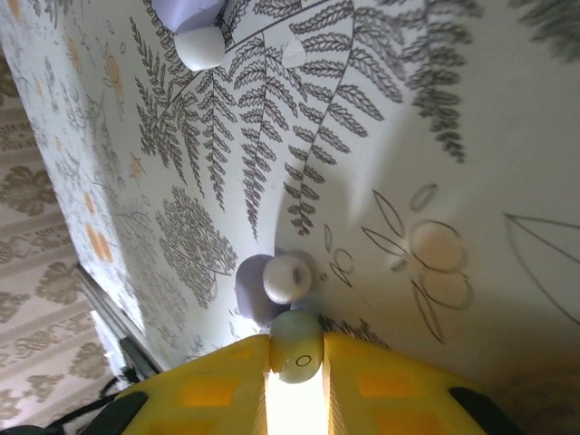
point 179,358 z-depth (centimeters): 23.2
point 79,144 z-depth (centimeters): 24.8
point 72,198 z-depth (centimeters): 33.8
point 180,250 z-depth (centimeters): 16.3
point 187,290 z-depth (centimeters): 17.5
